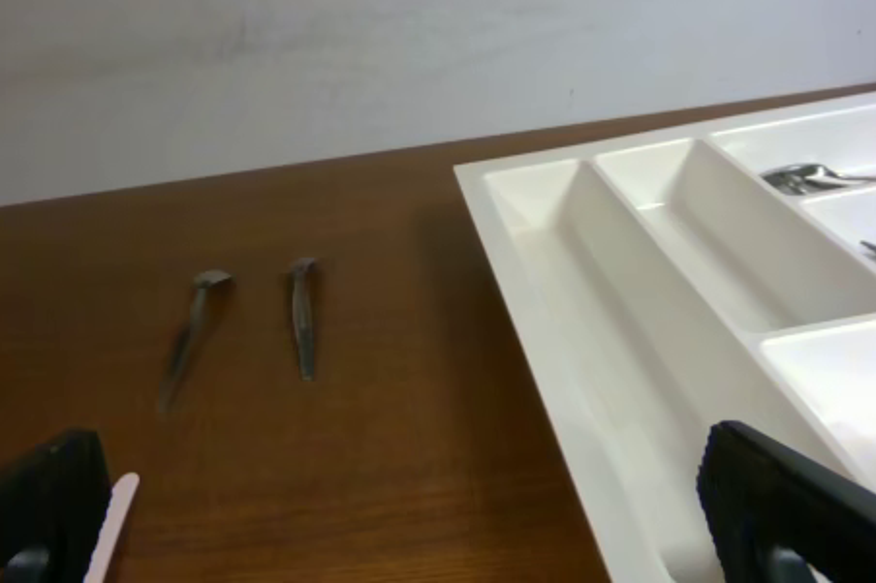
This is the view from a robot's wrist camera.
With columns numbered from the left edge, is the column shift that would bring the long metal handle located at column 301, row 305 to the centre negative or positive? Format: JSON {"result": "positive"}
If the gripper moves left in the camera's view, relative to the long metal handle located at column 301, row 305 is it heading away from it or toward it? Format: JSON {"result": "toward it"}
